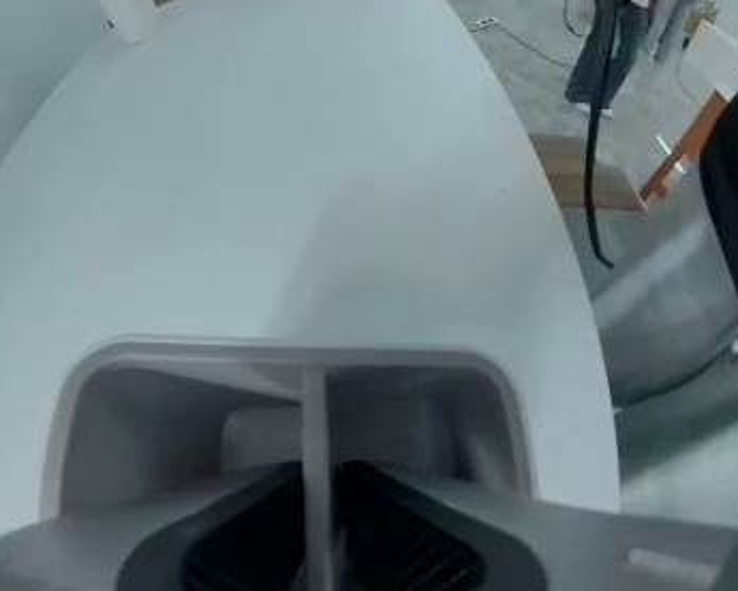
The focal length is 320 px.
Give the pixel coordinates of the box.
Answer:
[135, 407]

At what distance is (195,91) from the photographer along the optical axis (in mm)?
275

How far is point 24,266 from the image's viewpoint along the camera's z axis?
0.661ft

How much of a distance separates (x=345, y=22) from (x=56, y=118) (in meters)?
0.415

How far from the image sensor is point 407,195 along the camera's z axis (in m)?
0.210

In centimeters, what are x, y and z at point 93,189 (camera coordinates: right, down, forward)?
(-25.5, -10.3, 23.0)

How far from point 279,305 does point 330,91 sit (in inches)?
8.01

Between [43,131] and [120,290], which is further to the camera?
[43,131]

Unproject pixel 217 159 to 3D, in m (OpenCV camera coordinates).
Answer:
(-0.120, -0.112, 0.231)

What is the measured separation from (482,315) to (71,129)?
1.611 ft

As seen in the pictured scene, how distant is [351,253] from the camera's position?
195mm

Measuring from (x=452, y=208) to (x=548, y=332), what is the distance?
9.5 centimetres

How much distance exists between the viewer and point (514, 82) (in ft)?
4.540

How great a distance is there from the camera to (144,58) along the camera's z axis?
32.5 cm

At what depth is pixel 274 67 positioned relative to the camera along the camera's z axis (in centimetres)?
28.1

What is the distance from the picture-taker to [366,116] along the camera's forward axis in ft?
0.796

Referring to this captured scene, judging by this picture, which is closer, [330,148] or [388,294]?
[388,294]

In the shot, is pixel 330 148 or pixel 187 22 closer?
pixel 330 148
